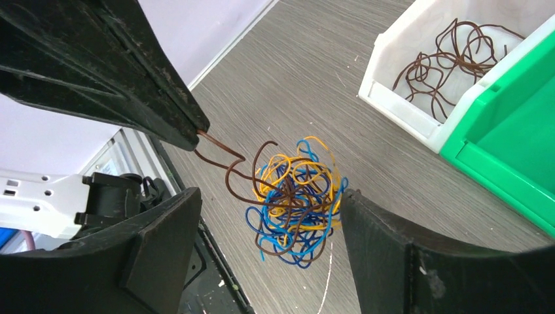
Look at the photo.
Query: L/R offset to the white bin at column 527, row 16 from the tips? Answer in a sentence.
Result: The sideways correction needed to align the end effector with the white bin is 10.2 inches right.
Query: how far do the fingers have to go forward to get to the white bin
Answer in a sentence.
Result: Measured along the approach axis, the fingertips are short of the white bin by 8.3 inches.
